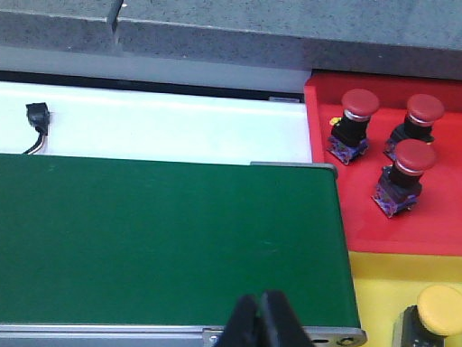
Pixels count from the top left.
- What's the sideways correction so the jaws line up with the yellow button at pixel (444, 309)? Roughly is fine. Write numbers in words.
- right by thirteen centimetres
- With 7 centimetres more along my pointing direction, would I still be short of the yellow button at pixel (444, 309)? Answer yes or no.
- yes
